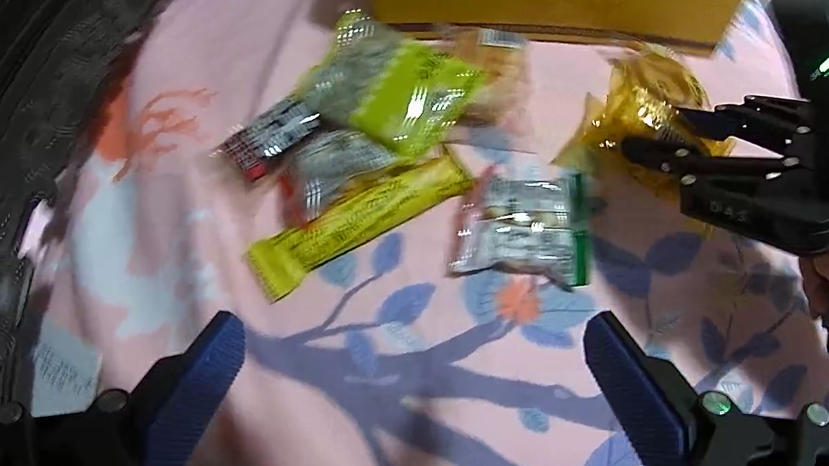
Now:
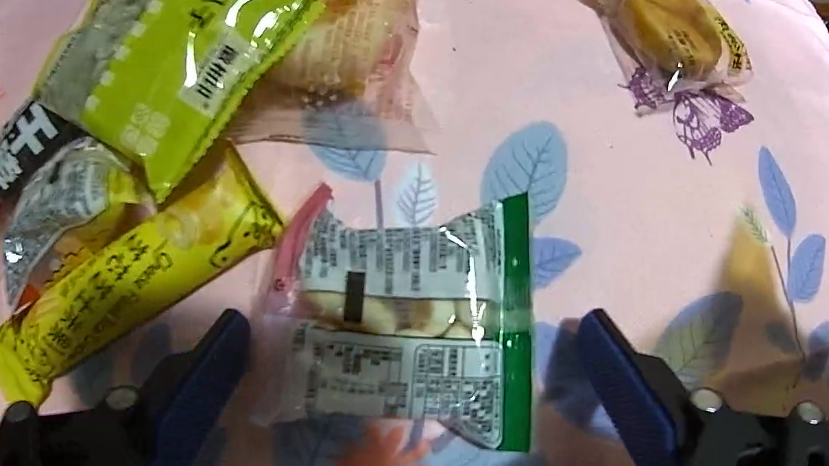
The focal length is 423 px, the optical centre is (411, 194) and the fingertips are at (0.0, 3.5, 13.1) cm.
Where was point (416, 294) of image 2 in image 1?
[538, 209]
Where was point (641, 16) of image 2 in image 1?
[643, 77]
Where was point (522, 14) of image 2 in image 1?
[577, 77]
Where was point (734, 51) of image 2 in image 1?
[698, 97]
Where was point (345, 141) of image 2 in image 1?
[491, 145]
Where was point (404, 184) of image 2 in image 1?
[524, 167]
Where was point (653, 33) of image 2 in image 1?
[647, 84]
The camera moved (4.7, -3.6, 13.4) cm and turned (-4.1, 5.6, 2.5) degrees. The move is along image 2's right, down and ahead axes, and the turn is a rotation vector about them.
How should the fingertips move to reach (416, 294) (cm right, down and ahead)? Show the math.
In image 1: (538, 209)
Lens distortion: small
Corrected for the turn = (538, 209) rotated by (4.1, -5.6, -2.5) degrees = (494, 174)
Shift in y = 174 - 294 = -120 px
Pixels from centre = 174 - 194 = -20 px
Depth = (focal length * move down - pixels from centre * move ahead) / shift = (423 * (-3.6) - (-20) * 13.4) / (-120) = (-1522.8 - (-268)) / (-120) = -1254.8 / (-120) = 10.5 cm
Right of the camera = (x - centre x) * depth / focal length = (416 - 411) * 10.5 / 423 = 0.1 cm
Down from the camera = (y - centre y) * depth / focal length = (294 - 194) * 10.5 / 423 = 2.5 cm
Offset = (right, down, depth) - fingertips = (0.1, 2.5, 10.5) - (0.0, 3.5, 13.1) = (0.1, -1.0, -2.6) cm
Between the fingers? maybe
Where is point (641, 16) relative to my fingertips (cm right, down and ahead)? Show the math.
In image 1: (643, 77)
Lens distortion: too large to triangulate
Depth: about 14.9 cm
Right of the camera: about 9.8 cm
Down from the camera: about -7.6 cm
Offset = (right, down, depth) - fingertips = (9.8, -7.6, 14.9) - (0.0, 3.5, 13.1) = (9.8, -11.1, 1.8) cm
Between the fingers? no
